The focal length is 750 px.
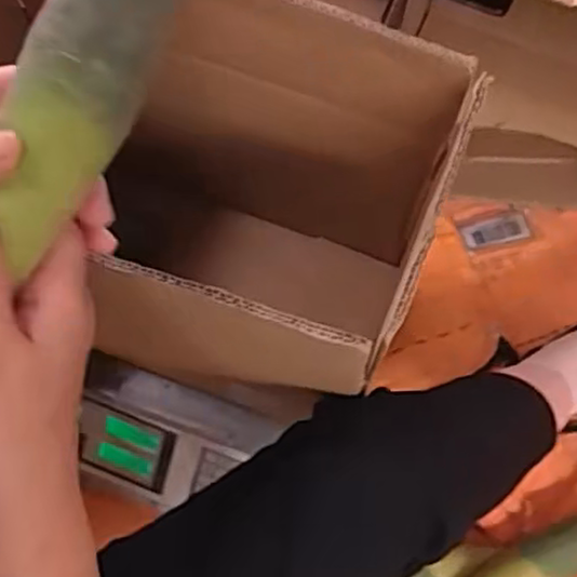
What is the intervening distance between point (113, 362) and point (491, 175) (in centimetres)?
52.7

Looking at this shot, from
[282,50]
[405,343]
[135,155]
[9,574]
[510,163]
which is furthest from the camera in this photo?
[510,163]

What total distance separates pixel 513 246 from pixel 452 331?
15.2 centimetres

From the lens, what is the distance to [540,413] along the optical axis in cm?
64.3

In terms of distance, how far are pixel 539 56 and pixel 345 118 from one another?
13.72 inches

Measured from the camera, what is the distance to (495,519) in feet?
2.588

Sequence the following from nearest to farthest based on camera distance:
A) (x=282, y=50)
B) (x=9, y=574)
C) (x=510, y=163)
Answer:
(x=9, y=574) < (x=282, y=50) < (x=510, y=163)

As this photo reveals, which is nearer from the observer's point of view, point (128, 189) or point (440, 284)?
point (128, 189)

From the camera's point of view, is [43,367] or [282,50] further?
[282,50]

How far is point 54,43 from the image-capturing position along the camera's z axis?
0.292m

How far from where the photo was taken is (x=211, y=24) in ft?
1.614

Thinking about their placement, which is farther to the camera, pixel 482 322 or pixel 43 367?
pixel 482 322

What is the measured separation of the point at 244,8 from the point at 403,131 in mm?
145

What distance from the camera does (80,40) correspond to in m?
0.292

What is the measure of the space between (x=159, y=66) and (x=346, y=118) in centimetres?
15.1

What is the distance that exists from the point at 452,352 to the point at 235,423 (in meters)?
0.272

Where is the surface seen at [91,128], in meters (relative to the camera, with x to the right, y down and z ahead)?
(-0.079, -0.065, 0.300)

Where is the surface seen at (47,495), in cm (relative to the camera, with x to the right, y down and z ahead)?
(-9.1, 7.8, 29.2)

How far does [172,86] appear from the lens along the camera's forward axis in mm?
588

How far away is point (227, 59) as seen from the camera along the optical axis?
0.528 metres

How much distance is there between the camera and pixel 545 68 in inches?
30.41

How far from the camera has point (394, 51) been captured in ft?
1.445

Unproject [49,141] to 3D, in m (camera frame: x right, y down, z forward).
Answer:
(-0.094, -0.058, 0.294)
